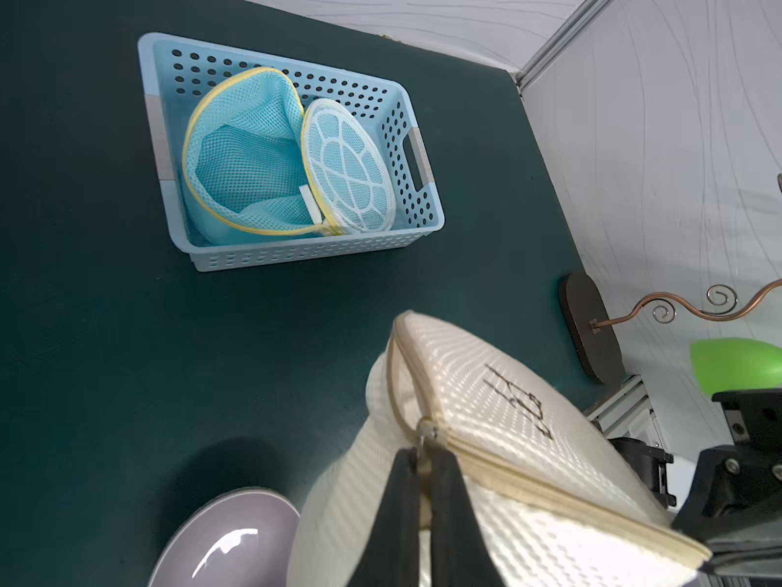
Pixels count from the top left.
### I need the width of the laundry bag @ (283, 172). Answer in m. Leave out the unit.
0.170

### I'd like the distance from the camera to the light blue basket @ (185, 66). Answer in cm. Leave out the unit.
33.9

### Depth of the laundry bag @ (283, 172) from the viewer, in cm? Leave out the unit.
39.9

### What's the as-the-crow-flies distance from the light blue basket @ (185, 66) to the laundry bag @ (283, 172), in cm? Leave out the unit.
12.8

